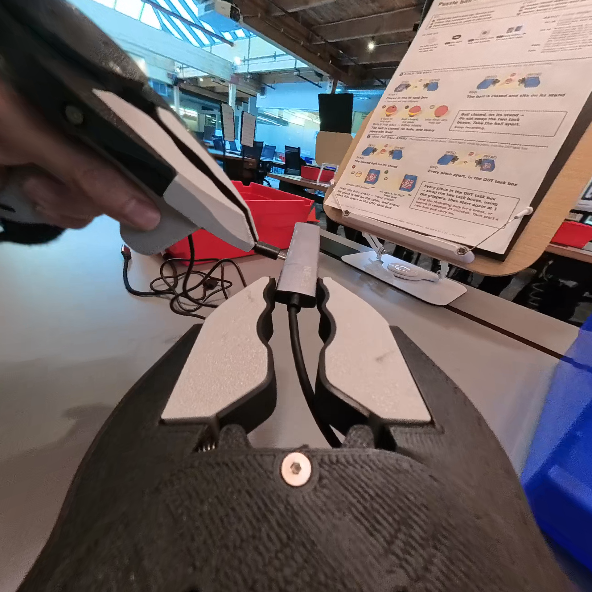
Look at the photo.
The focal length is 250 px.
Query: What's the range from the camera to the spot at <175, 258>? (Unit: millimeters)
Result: About 376 mm
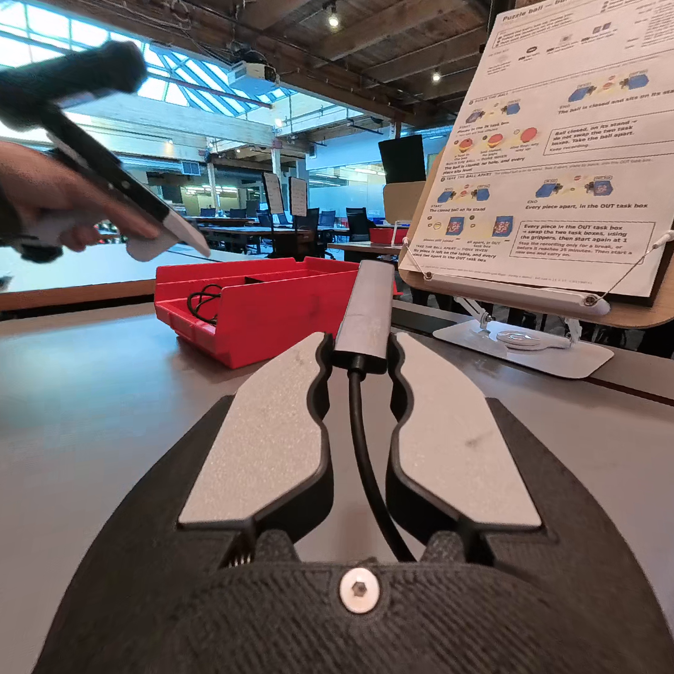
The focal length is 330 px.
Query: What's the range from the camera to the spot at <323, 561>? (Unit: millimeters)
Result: About 175 mm
